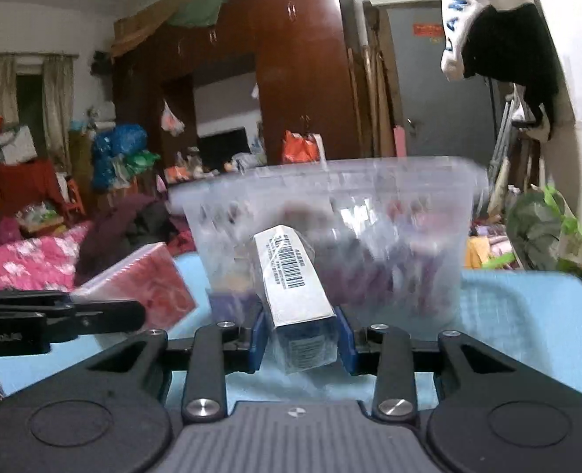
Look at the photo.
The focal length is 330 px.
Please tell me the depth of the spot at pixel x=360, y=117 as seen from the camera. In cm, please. 231.0
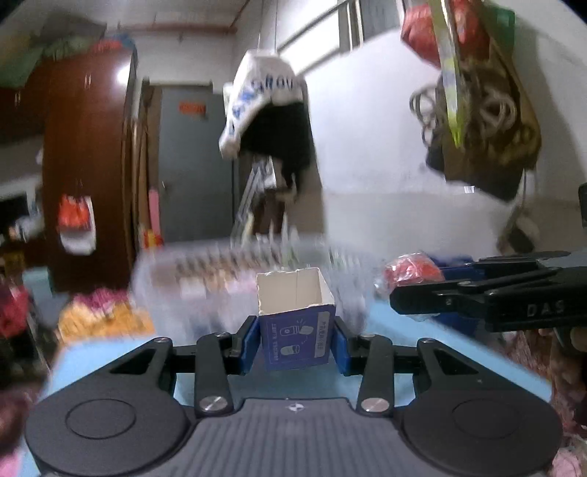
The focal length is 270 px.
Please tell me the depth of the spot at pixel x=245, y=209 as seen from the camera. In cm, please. 200.1
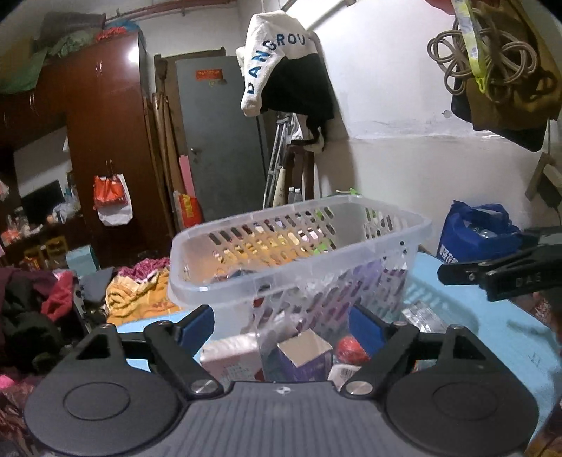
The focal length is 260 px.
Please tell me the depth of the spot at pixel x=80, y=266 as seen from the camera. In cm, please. 183.4
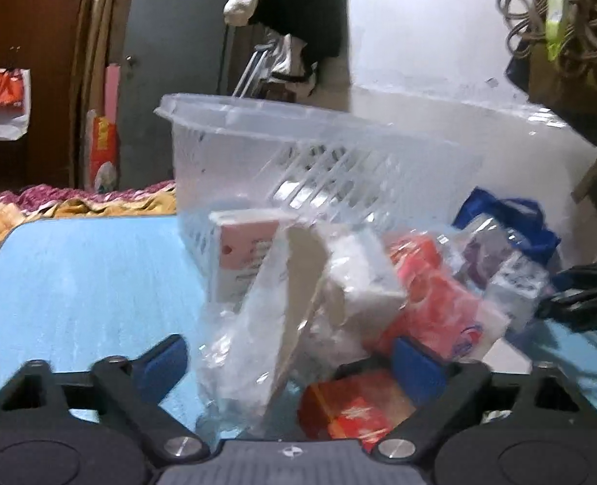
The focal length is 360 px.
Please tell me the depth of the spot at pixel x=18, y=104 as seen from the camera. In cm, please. 151.3
